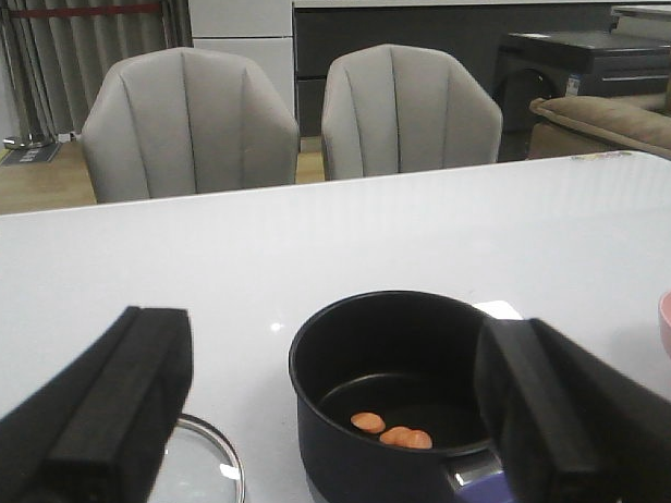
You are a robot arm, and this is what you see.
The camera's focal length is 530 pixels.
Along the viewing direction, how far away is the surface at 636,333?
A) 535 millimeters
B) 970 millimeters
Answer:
A)
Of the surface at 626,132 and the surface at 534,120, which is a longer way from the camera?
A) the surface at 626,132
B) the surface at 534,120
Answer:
B)
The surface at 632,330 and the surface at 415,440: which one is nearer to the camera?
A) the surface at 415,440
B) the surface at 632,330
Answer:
A)
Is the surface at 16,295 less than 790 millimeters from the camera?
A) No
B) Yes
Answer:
B)
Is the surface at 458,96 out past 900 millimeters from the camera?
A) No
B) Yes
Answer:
B)
